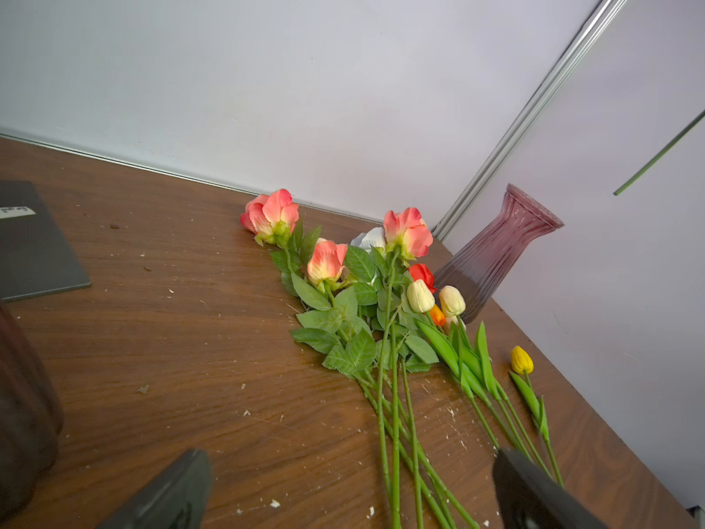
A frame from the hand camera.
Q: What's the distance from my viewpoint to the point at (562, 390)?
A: around 0.560 m
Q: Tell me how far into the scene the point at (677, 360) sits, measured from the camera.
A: around 0.542 m
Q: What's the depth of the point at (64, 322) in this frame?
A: around 0.222 m
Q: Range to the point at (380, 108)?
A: around 0.584 m
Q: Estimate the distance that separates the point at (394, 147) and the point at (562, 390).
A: around 0.565 m
